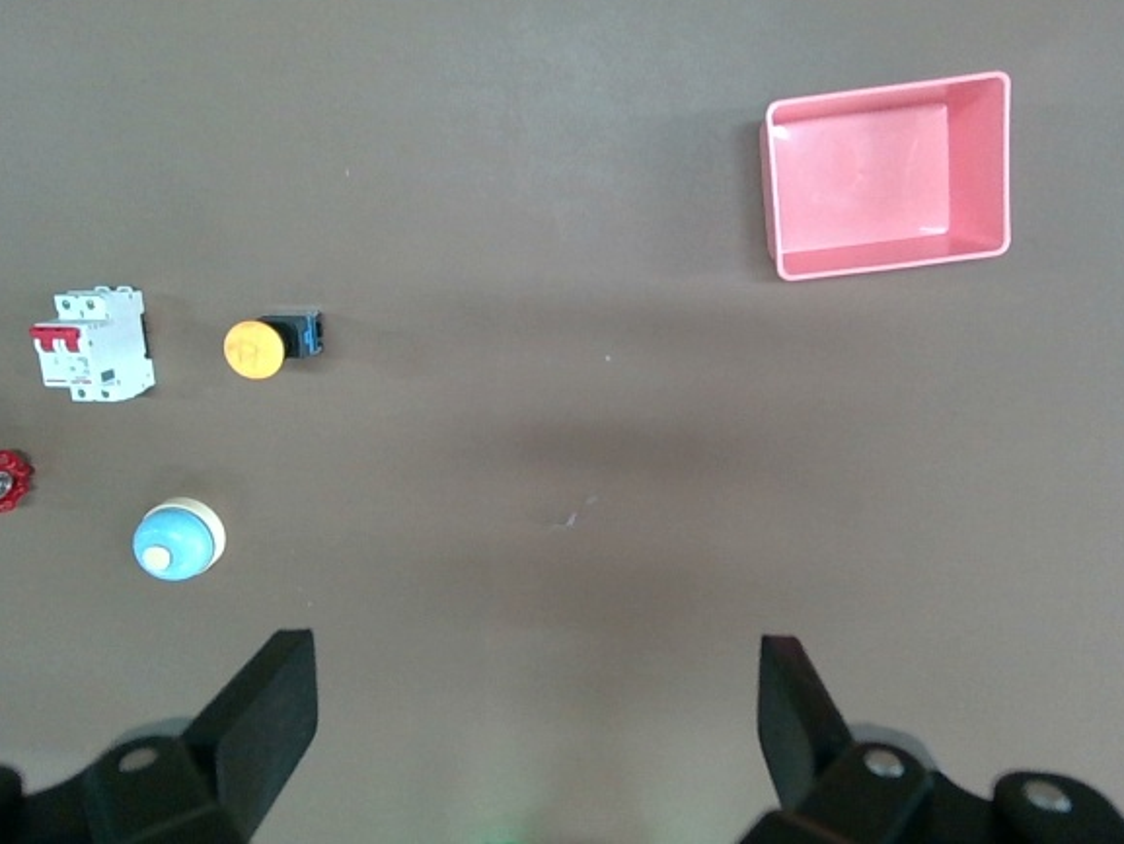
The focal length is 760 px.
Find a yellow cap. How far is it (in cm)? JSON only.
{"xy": [254, 351], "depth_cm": 48.5}
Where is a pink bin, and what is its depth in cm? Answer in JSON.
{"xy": [883, 176], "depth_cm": 52.2}
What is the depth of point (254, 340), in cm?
48.3
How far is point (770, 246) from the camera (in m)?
0.516
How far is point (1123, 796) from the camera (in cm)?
64.4
